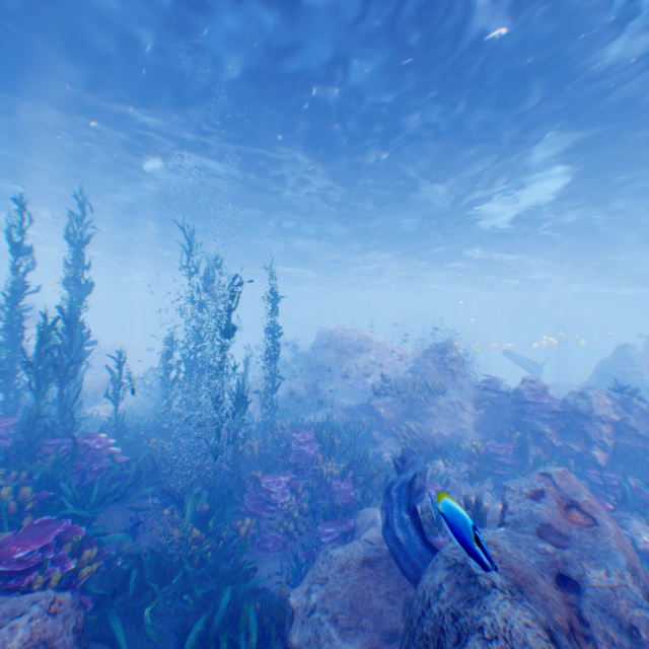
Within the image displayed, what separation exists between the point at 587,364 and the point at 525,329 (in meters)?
9.32

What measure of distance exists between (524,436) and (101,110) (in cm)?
1910

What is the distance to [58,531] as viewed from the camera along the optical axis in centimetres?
484

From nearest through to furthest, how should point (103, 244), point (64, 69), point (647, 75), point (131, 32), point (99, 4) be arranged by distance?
1. point (99, 4)
2. point (131, 32)
3. point (647, 75)
4. point (64, 69)
5. point (103, 244)

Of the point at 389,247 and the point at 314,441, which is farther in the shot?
the point at 389,247

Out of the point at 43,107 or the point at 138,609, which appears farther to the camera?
the point at 43,107

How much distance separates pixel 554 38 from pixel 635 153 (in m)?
8.26

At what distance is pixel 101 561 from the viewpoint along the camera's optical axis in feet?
18.9

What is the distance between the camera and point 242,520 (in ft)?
25.1

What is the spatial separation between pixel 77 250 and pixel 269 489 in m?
10.1

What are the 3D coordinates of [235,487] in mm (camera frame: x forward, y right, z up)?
(9188, -2512, -4608)

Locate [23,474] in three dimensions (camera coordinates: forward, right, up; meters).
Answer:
(6.80, -6.30, -3.14)

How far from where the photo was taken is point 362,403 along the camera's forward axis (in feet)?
48.1

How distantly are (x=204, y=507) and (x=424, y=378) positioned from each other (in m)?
9.10

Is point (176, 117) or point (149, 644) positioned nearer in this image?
point (149, 644)

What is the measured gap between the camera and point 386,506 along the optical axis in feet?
18.6

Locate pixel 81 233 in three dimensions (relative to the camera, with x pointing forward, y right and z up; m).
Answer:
(11.22, -8.40, 3.14)

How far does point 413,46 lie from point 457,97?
2686mm

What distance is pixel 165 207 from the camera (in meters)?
21.4

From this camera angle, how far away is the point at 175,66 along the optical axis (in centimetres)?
1014

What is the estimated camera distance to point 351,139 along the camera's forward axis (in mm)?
13359

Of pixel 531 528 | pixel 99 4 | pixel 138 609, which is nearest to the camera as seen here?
pixel 531 528

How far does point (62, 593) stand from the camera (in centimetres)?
401
